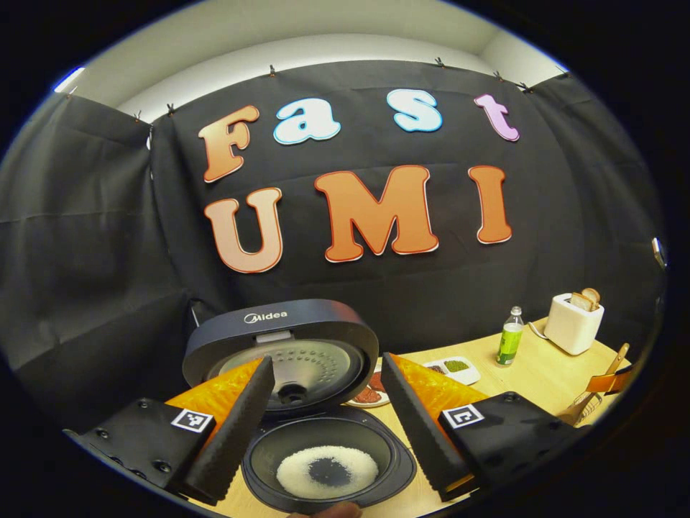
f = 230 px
How far does pixel <473, 154> lie from the point of view of this shot?
=> 62.3 cm.
How far does pixel <404, 108> lie from the point of view of this shot?
=> 63.0 cm.
How far does pixel <353, 166> lie from the point of view of this shot?
=> 67.3 cm.
